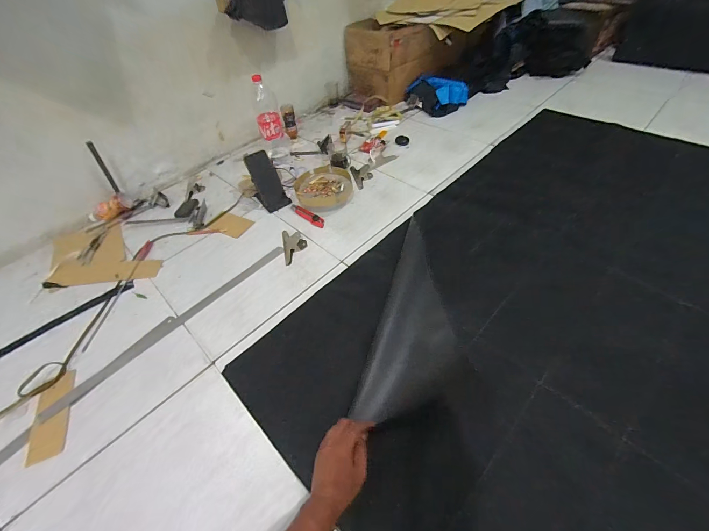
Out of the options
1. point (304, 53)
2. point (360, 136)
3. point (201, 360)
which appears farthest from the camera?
point (304, 53)

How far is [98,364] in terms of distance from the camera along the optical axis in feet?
2.347

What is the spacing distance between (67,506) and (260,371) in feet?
1.219

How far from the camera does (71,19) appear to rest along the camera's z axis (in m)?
0.833

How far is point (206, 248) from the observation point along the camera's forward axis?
92.8 centimetres

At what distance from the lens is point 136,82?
1.024 metres

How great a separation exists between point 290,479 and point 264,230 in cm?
65.5

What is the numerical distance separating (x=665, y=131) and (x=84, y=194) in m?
2.121

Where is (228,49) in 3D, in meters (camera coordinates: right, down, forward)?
(-0.487, -0.839, 1.217)

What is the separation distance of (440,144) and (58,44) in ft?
3.882

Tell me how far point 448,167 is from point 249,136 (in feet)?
2.825

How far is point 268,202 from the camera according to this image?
1006mm

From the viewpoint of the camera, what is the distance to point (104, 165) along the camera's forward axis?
39.34 inches

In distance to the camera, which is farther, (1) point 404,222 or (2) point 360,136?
(2) point 360,136

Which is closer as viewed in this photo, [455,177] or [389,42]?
[455,177]

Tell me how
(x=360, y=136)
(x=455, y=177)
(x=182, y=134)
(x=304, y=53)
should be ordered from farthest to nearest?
1. (x=304, y=53)
2. (x=360, y=136)
3. (x=182, y=134)
4. (x=455, y=177)

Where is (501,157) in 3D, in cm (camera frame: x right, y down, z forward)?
(50.8, -37.6, 109.0)

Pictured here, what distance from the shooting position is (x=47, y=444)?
1.991 feet

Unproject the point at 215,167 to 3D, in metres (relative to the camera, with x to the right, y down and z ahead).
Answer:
(-0.547, -0.384, 1.235)

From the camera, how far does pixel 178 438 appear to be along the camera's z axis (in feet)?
1.963

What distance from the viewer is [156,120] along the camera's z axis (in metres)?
1.107

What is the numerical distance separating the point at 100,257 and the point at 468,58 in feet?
5.647

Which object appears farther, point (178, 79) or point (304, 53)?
point (304, 53)
